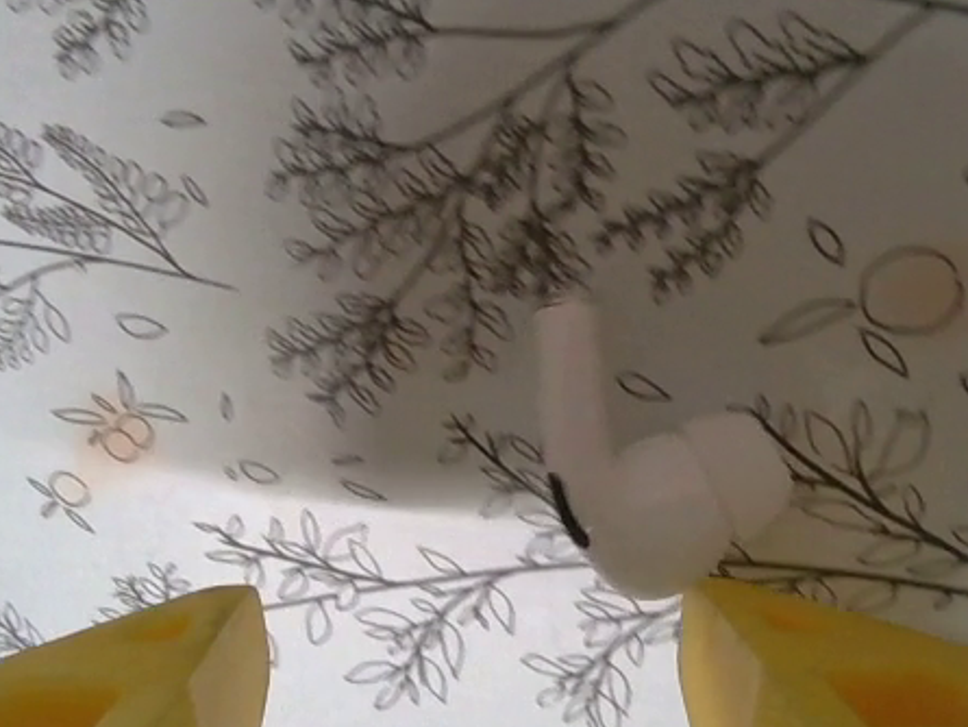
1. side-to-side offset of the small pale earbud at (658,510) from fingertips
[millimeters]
right by 20 millimeters
